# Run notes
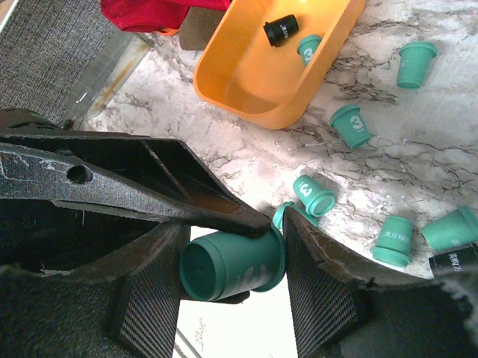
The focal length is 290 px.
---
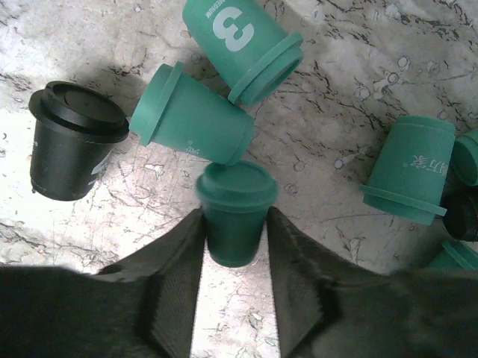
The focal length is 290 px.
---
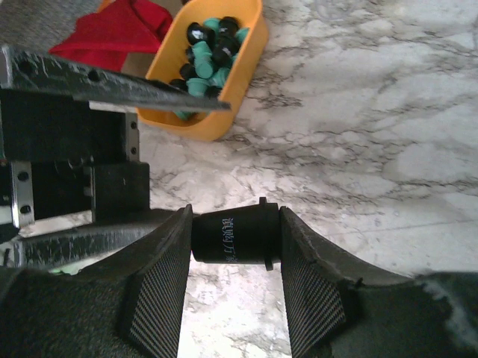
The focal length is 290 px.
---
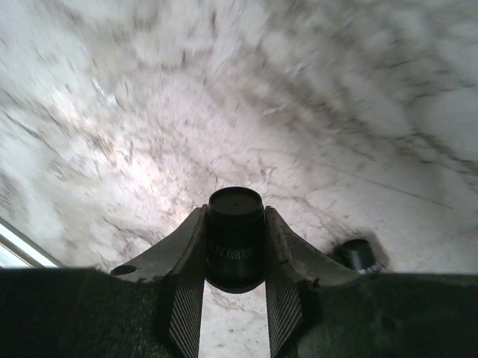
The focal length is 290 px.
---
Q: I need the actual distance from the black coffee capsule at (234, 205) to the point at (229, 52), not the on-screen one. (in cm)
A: 13.5cm
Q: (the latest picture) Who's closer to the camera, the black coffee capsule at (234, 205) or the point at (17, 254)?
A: the black coffee capsule at (234, 205)
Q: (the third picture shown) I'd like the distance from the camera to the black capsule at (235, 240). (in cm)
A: 13.5cm
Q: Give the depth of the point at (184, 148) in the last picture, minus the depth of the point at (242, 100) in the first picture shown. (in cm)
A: -18.8cm
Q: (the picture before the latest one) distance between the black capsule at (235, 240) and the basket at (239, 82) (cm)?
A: 33.0cm
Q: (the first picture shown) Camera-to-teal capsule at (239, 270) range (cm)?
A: 11.7cm
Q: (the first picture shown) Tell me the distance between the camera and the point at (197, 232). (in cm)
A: 41.5cm
